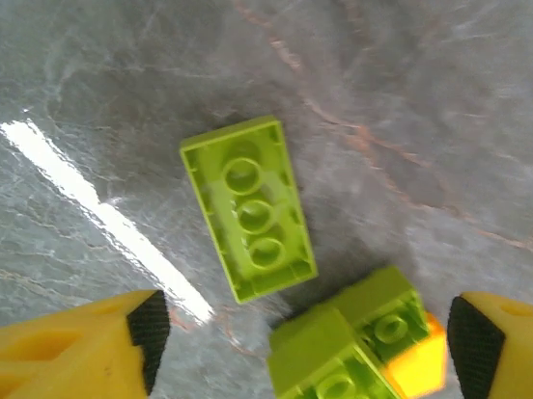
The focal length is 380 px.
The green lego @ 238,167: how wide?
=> Around 3.2 centimeters, I'd say.
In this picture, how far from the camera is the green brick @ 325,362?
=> Estimated at 12.3 centimeters.
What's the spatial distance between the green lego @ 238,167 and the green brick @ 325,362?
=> Just about 7.0 centimeters.
